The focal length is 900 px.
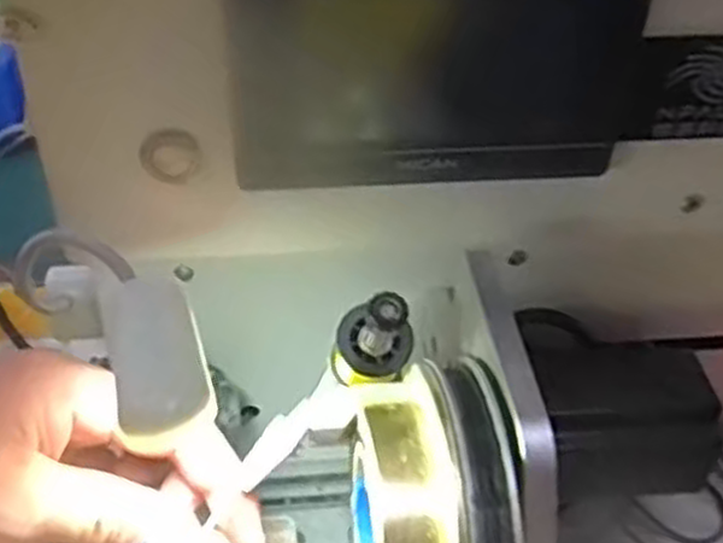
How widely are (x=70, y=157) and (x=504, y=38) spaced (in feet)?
0.501

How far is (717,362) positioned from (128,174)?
32.2cm

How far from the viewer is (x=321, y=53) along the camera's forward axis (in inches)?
11.85

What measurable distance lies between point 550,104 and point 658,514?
0.254 metres

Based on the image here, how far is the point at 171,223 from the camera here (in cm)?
34.5

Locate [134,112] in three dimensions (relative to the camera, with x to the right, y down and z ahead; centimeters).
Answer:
(-7.7, -5.4, 31.0)

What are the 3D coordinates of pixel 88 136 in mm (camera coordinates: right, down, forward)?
(-93, -46, 310)

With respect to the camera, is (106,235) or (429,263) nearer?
(106,235)

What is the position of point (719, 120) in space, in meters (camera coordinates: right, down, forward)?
(0.131, -0.055, 0.336)

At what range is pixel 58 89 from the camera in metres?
0.295

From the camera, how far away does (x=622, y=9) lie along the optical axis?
0.998 ft

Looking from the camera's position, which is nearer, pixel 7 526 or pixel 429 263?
pixel 7 526

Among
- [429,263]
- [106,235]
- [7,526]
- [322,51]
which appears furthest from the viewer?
[429,263]

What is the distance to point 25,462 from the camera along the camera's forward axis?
280mm

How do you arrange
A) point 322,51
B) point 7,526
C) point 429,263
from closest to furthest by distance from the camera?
point 7,526
point 322,51
point 429,263

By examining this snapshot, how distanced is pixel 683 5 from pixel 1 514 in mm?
274

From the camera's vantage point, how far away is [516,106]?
0.321m

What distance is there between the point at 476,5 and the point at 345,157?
0.219 feet

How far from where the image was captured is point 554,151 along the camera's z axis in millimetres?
335

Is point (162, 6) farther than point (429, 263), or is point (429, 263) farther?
point (429, 263)

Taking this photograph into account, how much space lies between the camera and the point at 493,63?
0.311m

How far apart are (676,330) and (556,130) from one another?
6.91 inches

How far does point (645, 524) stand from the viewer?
46.8 cm
